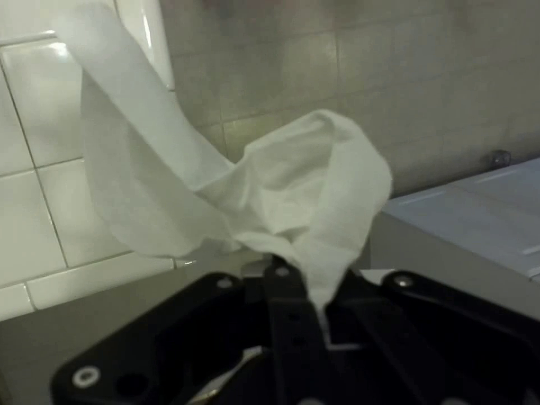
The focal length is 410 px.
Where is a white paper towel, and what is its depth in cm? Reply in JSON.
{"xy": [289, 203], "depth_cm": 15.8}
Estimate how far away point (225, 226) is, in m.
0.165
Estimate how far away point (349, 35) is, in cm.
143.3
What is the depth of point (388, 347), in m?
0.087
